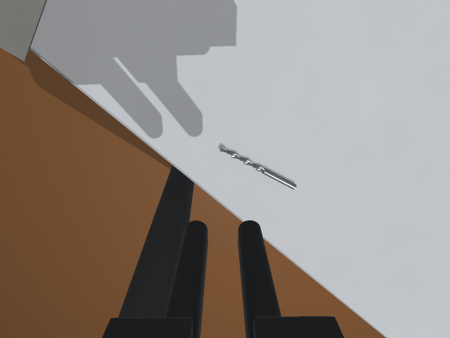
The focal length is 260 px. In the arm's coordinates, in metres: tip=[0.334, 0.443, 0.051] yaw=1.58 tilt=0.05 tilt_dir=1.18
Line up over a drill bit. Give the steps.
Drill bit: pixel (261, 169)
Spot straight below the gripper: (218, 180)
Gap right in the image ≈ 0.026 m
Gap up in the image ≈ 0.008 m
Image right, in the arm's axes = (cos(yaw), sin(yaw)) = (cos(1.58), sin(1.58)) = (-0.009, 1.000)
Image up, in the arm's axes = (-sin(yaw), cos(yaw)) = (-1.000, -0.009)
Move = gap right × image right + gap up × image up = 0.026 × (-0.009, 1.000) + 0.008 × (-1.000, -0.009) = (-0.008, 0.026) m
Goal = tip + move = (0.334, 0.443) + (-0.008, 0.026) = (0.326, 0.469) m
Distance to move = √((-0.008)² + 0.026²) = 0.027 m
Lined up already (within 0.02 m)? 0.027 ≥ 0.02, so no
